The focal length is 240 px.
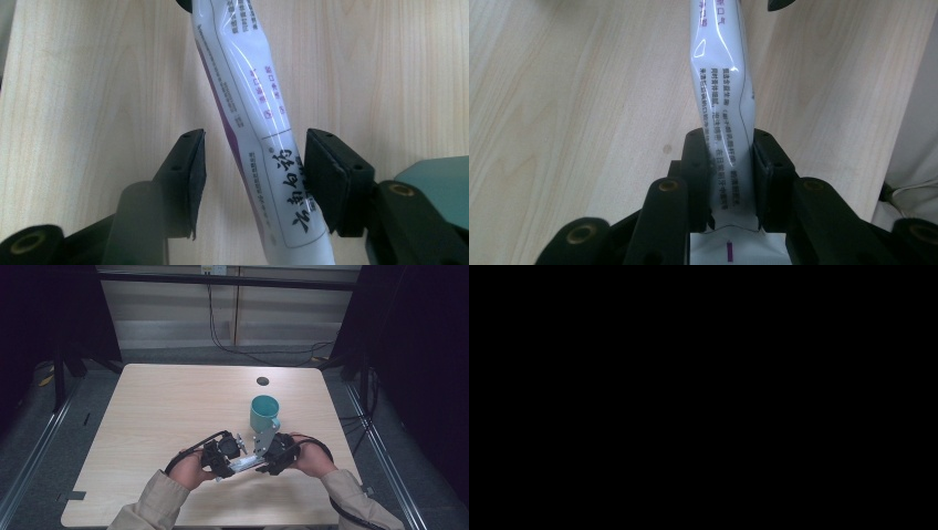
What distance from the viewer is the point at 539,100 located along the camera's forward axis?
0.557ft

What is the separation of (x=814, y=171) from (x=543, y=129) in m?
0.19

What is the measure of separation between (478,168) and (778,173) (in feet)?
0.67

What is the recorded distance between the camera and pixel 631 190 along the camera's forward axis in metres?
0.17

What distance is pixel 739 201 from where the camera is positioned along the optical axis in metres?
0.09

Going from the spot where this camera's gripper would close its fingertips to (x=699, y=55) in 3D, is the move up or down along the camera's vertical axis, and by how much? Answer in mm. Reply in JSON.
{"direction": "up", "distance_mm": 31}

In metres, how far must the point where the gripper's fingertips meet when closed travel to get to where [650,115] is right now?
0.08

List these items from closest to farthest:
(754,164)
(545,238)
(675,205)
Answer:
(675,205) < (754,164) < (545,238)

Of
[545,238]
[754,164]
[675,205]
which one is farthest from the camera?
[545,238]

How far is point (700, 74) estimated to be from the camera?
2.98 inches

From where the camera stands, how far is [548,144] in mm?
169

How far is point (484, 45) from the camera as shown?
171mm

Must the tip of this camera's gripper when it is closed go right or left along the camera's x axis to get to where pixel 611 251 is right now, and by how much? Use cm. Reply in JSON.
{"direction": "left", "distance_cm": 3.2}

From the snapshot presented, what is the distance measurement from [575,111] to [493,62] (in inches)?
2.70

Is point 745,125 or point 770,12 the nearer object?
point 745,125

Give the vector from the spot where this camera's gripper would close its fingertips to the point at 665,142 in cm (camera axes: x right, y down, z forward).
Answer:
(-3.7, 0.0, 5.6)

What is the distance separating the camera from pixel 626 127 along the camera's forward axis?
170 mm

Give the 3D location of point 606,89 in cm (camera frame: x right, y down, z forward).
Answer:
(-6.9, -3.1, 17.1)

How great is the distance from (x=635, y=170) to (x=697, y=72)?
11.4 cm

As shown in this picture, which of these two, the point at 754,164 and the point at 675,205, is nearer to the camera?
the point at 675,205

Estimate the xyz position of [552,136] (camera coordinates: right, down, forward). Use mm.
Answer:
(-107, 3, 169)

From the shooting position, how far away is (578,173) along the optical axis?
0.553 feet

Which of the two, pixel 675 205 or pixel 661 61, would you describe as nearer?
pixel 675 205

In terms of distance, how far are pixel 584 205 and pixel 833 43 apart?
0.697 ft

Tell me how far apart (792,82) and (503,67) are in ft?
0.68

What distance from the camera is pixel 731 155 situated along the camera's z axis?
0.08 metres

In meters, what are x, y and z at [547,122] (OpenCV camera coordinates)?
(-0.111, -0.008, 0.169)
